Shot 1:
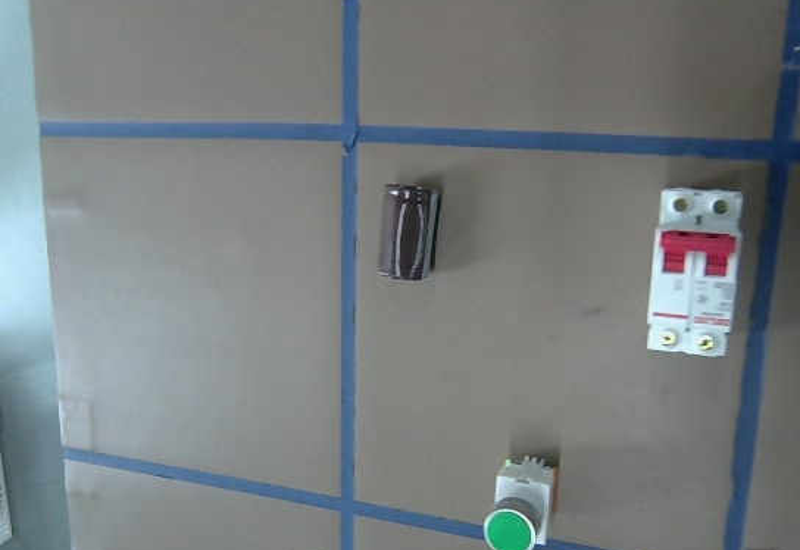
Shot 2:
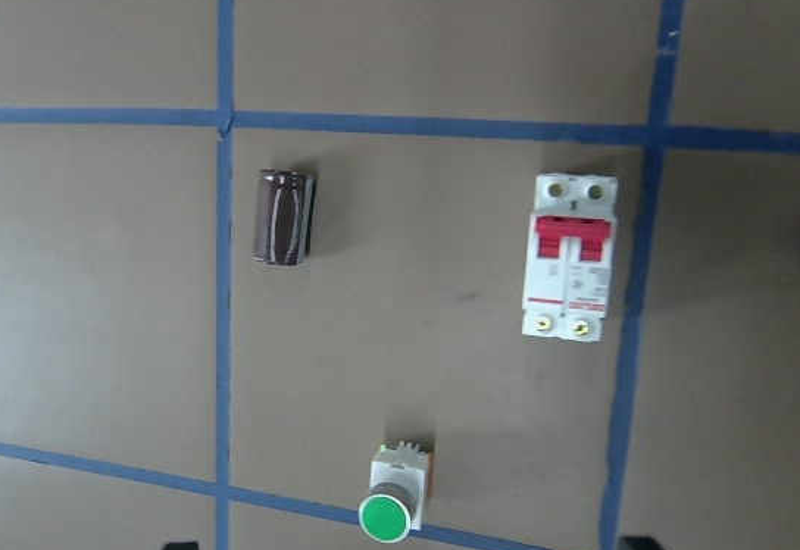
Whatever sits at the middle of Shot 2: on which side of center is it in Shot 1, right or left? right
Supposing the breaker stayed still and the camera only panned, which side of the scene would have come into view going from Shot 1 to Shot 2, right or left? right
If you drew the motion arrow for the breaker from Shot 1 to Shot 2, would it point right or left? left
